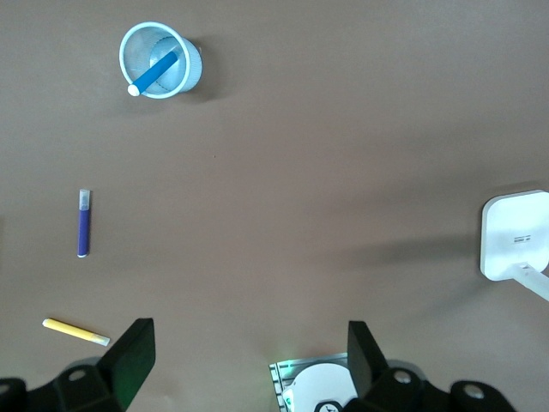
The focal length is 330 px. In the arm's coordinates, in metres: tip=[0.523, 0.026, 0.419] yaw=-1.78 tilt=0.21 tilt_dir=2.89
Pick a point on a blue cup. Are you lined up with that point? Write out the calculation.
Blue cup: pixel (193, 66)
Going straight down, the gripper lands at: (269, 163)
Offset right in the image ≈ -0.104 m
Offset up in the image ≈ 0.150 m
Image right, in the arm's axes = (cos(yaw), sin(yaw)) = (cos(-1.78), sin(-1.78)) = (-0.208, -0.978)
Image up, in the arm's axes = (-sin(yaw), cos(yaw)) = (0.978, -0.208)
Move = offset right * image right + offset up * image up = -0.104 * (-0.208, -0.978) + 0.150 * (0.978, -0.208) = (0.168, 0.071) m
New position = tip + move = (0.523, 0.026) + (0.168, 0.071) = (0.691, 0.097) m
Distance to move = sqrt(0.168^2 + 0.071^2) = 0.182 m
Lined up (within 0.02 m)? 0.182 >= 0.02, so no
